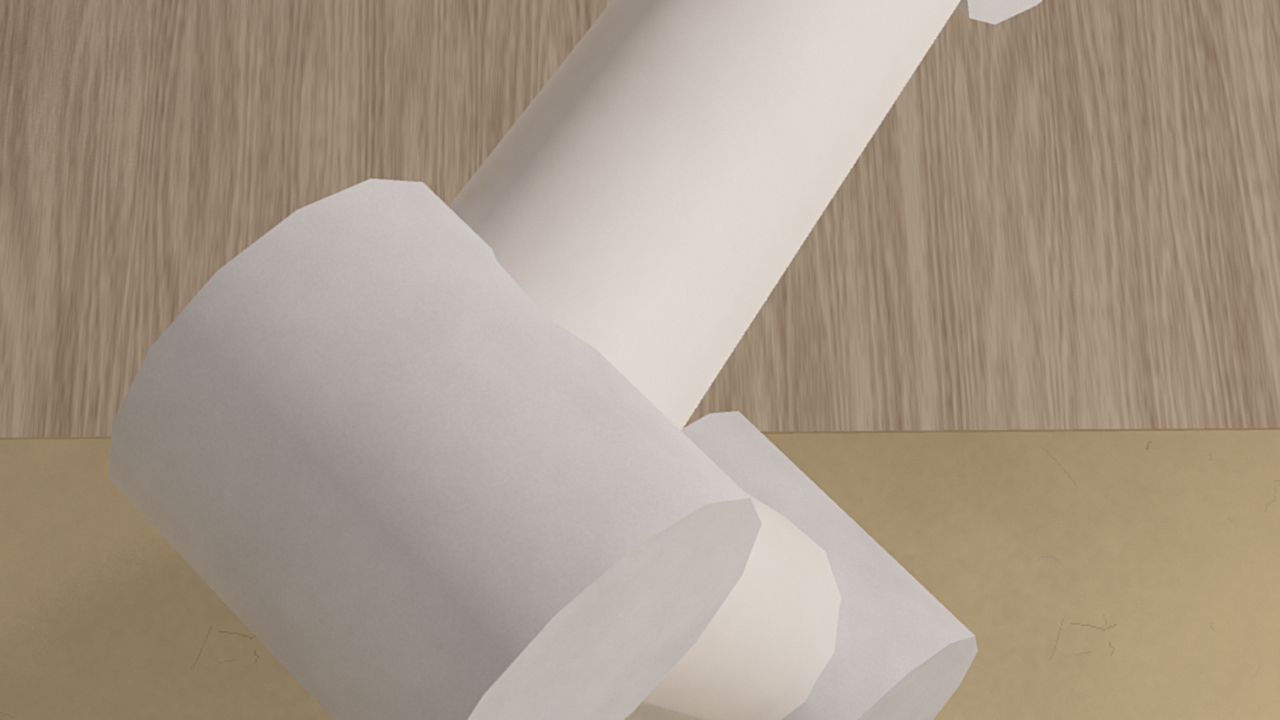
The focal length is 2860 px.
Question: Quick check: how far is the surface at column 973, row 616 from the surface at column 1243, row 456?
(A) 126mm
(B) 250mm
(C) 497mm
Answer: A

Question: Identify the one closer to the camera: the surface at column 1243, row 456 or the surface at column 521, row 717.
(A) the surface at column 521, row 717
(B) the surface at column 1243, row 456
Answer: A

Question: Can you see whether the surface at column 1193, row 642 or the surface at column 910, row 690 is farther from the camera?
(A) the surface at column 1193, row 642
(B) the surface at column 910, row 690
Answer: A

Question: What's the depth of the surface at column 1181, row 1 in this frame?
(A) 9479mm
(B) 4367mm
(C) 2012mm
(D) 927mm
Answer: C

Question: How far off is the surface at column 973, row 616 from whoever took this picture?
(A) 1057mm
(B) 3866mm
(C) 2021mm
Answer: A

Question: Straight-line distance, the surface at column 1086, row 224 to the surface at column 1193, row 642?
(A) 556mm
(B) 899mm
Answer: B

